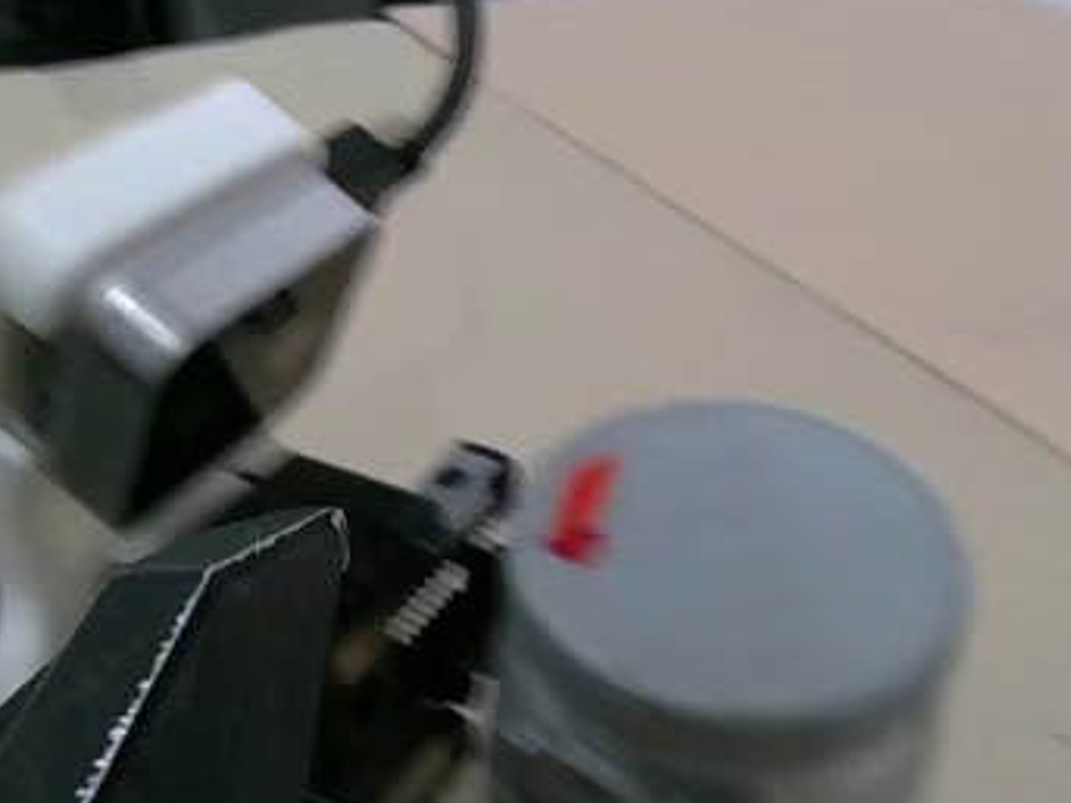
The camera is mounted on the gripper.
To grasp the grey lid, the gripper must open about 0.05m.
